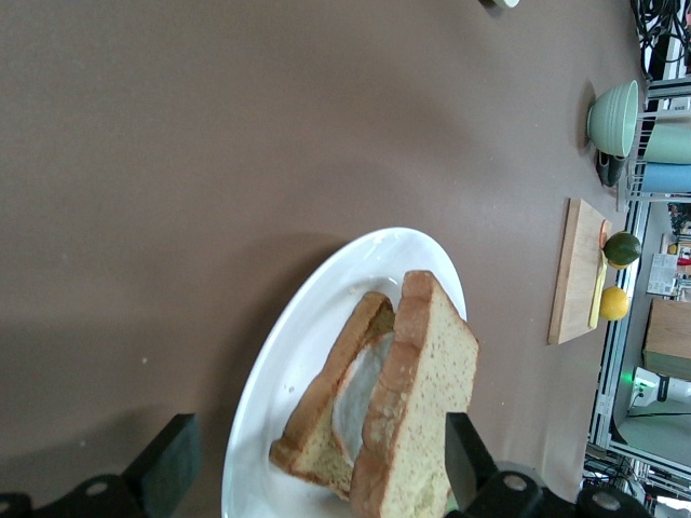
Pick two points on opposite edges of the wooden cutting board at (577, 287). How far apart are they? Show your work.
Physical span: about 23.3 cm
Edge pixels: (569, 339), (591, 207)
Span in pixels = sqrt((591 - 569)^2 + (339 - 207)^2) = 134 px
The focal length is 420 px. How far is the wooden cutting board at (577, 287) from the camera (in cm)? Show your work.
Depth = focal length * physical span / span in pixels = 420 * 23.3 / 134 = 73.0 cm
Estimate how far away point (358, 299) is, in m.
0.255
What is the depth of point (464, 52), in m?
0.340
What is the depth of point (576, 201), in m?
0.662
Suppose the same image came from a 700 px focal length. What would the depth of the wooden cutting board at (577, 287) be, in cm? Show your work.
Depth = focal length * physical span / span in pixels = 700 * 23.3 / 134 = 121.7 cm
